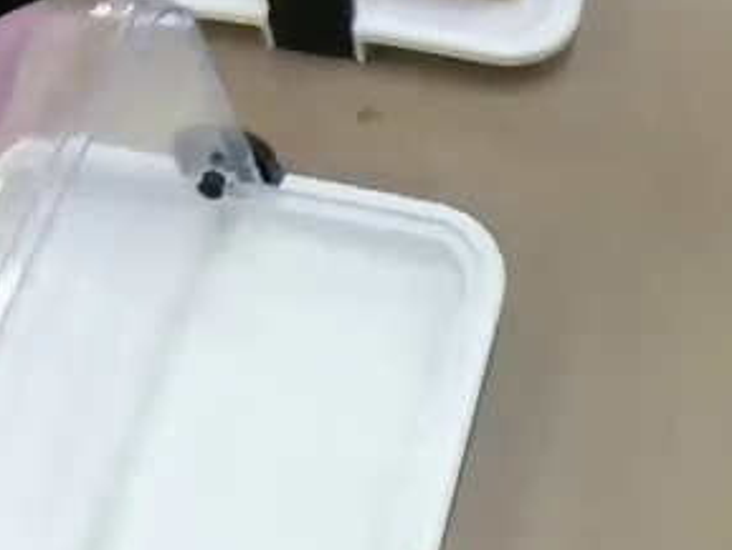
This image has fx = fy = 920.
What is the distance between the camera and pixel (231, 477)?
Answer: Looks like 0.433 meters.
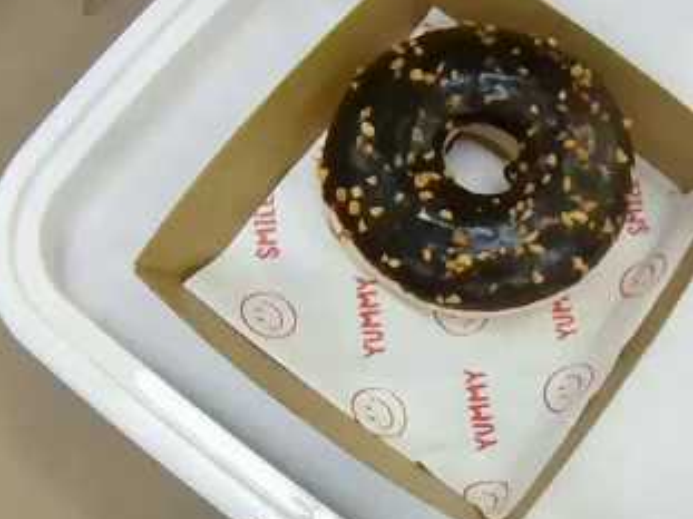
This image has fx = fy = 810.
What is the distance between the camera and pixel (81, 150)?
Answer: Looks like 0.246 meters.
